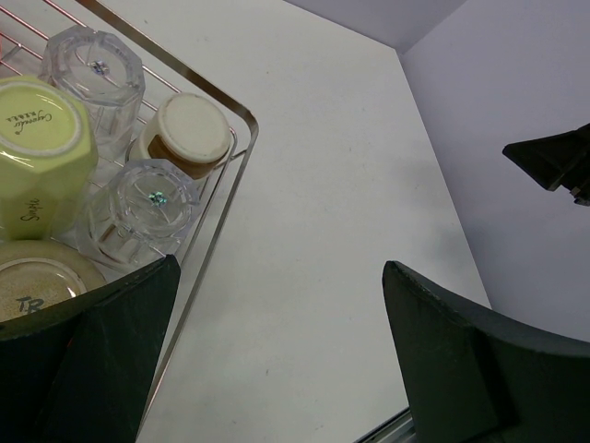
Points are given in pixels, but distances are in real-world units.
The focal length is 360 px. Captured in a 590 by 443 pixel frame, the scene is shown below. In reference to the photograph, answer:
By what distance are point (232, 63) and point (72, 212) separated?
34.2 centimetres

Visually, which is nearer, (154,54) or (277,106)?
(154,54)

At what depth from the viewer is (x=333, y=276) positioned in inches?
19.45

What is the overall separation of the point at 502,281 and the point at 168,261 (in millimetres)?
792

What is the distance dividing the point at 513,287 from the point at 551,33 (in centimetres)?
49.1

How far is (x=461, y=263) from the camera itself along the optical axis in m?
0.712

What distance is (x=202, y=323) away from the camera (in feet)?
1.198

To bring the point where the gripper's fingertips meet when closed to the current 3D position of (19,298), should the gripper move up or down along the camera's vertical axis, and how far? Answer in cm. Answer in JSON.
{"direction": "down", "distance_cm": 2.7}

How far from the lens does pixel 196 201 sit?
28.0 cm

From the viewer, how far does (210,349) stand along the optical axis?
362 millimetres

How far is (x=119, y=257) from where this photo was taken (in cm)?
27.6

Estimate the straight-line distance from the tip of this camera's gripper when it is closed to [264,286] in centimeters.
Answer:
28.1

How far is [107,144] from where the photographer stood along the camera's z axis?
0.308 m

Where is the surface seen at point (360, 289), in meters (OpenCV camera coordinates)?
(0.096, 0.094, 0.517)

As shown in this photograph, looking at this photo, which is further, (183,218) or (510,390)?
(183,218)

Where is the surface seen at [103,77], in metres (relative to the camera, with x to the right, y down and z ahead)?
(-0.141, -0.108, 0.264)

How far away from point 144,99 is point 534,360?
0.440m

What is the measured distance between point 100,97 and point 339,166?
387 mm

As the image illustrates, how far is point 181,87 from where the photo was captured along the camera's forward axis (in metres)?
0.445

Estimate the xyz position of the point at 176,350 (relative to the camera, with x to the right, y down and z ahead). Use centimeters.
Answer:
(-11.2, 12.0, 34.2)

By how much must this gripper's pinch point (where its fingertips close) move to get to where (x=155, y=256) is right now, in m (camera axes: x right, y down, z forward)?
(-0.105, 0.008, 0.138)

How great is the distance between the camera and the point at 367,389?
46.4 centimetres

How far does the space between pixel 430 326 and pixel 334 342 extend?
14.91 inches

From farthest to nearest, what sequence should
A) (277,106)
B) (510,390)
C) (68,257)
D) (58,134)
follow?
(277,106), (68,257), (58,134), (510,390)

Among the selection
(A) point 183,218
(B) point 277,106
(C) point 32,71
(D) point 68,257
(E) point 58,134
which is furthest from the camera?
(B) point 277,106

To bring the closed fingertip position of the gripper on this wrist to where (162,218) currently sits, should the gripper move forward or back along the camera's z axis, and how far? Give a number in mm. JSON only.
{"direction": "forward", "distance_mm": 111}

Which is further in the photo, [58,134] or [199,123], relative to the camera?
[199,123]
